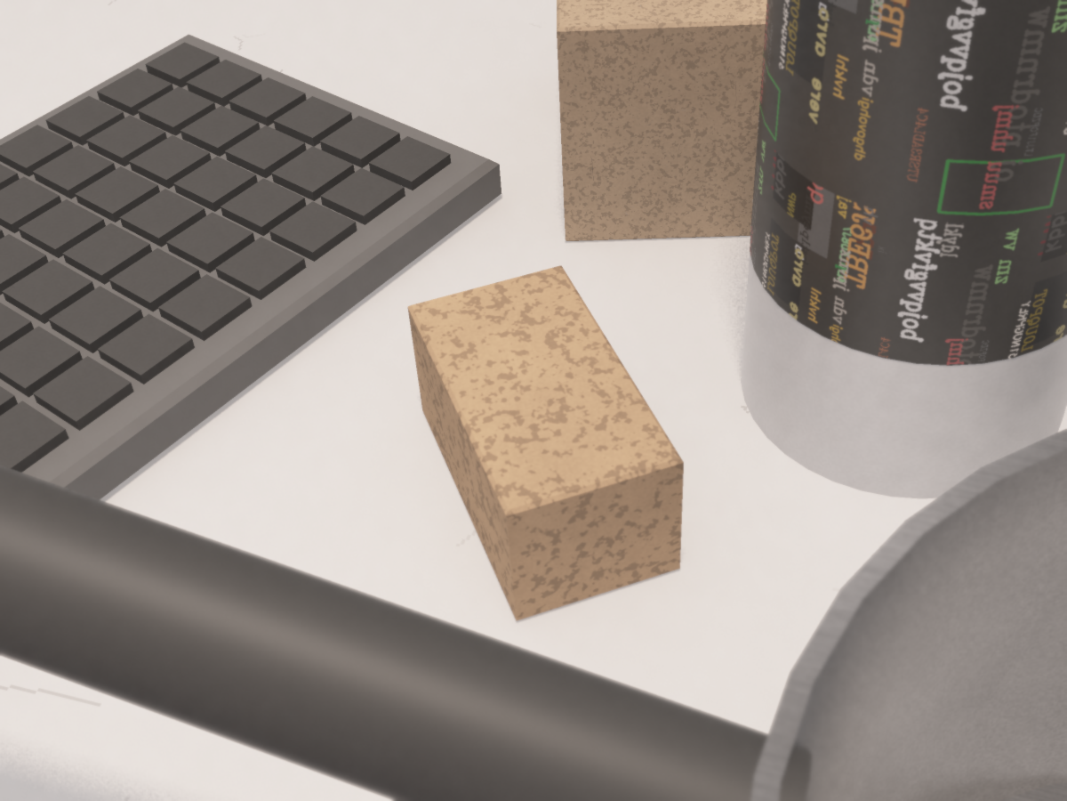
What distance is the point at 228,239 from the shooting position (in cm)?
36.7

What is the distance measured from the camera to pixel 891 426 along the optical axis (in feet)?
0.983

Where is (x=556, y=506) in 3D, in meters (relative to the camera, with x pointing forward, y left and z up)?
(0.273, -0.004, -0.021)

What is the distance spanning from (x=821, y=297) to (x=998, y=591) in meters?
0.095

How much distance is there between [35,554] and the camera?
167 mm

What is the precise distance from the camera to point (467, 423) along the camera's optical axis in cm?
28.8

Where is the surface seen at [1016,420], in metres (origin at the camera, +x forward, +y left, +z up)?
(0.301, -0.103, -0.004)

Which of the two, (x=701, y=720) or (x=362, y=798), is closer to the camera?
(x=701, y=720)

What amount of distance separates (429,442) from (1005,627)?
154mm

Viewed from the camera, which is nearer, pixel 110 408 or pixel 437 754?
pixel 437 754

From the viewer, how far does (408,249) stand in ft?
1.237

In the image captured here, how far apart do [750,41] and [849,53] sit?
9.8 centimetres

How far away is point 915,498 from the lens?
31.3cm

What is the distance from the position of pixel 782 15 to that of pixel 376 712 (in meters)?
0.162

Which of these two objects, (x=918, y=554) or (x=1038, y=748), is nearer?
(x=918, y=554)

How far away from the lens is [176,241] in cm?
36.7

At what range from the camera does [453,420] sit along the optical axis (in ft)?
0.984
